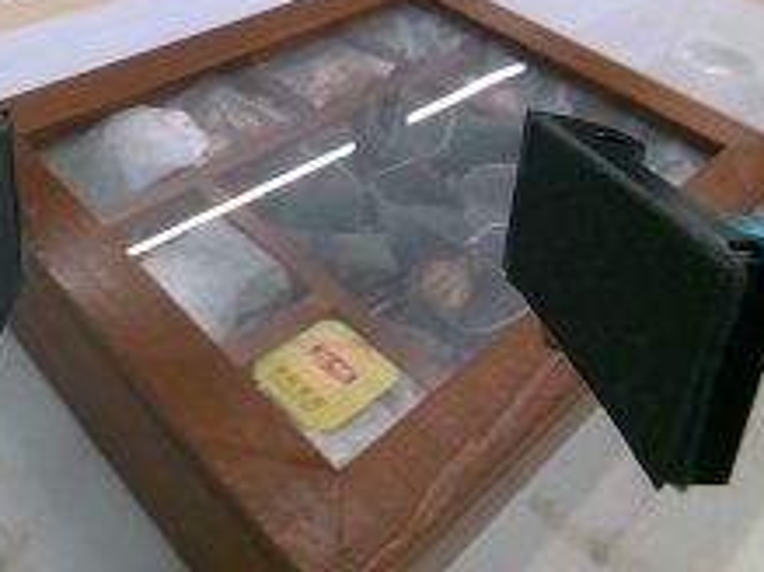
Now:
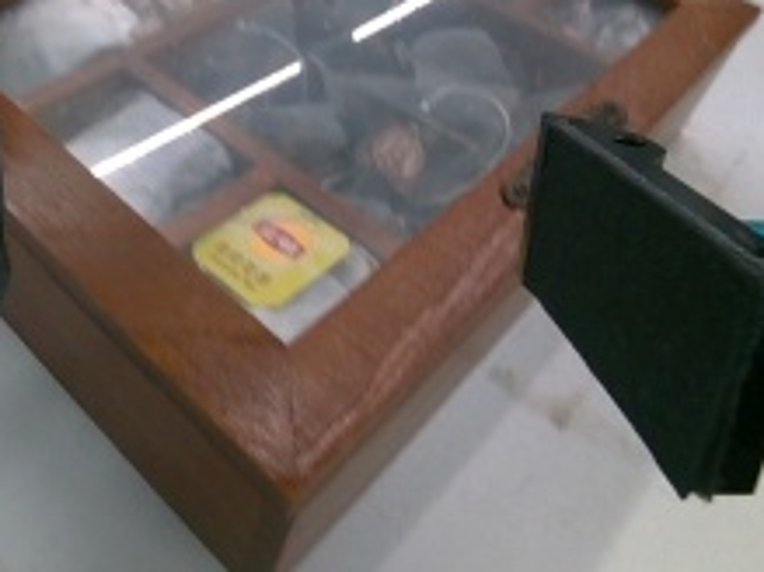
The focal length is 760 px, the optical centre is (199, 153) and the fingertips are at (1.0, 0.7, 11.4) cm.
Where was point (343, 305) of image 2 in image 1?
[392, 433]
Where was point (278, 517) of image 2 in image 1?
out of view
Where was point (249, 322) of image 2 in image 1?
[304, 445]
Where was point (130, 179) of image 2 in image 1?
[199, 297]
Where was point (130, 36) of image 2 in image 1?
[202, 157]
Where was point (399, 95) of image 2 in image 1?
[449, 228]
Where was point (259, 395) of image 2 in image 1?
[312, 517]
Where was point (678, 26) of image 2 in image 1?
[722, 169]
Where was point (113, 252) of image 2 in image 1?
[182, 369]
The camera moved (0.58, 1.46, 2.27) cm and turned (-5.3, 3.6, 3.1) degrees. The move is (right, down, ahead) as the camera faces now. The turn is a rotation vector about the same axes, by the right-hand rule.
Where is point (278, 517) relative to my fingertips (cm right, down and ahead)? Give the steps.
In image 1: out of view, so can't triangulate
Depth by eye ~ 14.2 cm
Right of the camera = (x - centre x) * depth / focal length = (278 - 199) * 14.2 / 760 = 1.5 cm
Down from the camera = (y - centre y) * depth / focal length = (517 - 153) * 14.2 / 760 = 6.8 cm
From the fingertips = (right, down, depth) - fingertips = (1.5, 6.8, 14.2) - (1.0, 0.7, 11.4) = (0.5, 6.1, 2.8) cm
Between the fingers? no
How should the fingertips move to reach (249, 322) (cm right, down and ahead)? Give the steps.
In image 1: (304, 445)
Lens distortion: small
Without the rotation = (304, 445) rotated by (5.3, -3.6, -3.1) degrees = (266, 361)
Parallax in y = 361 - 322 = 39 px
Pixels from centre = 361 - 153 = 208 px
Depth = (focal length * move down - pixels from centre * move ahead) / parallax = (760 * 1.46 - 208 * 2.27) / 39 = (1109.6 - 472.16) / 39 = 637.44 / 39 = 16.3 cm
Right of the camera = (x - centre x) * depth / focal length = (249 - 199) * 16.3 / 760 = 1.1 cm
Down from the camera = (y - centre y) * depth / focal length = (322 - 153) * 16.3 / 760 = 3.6 cm
From the fingertips = (right, down, depth) - fingertips = (1.1, 3.6, 16.3) - (1.0, 0.7, 11.4) = (0.1, 2.9, 4.9) cm
Between the fingers? no
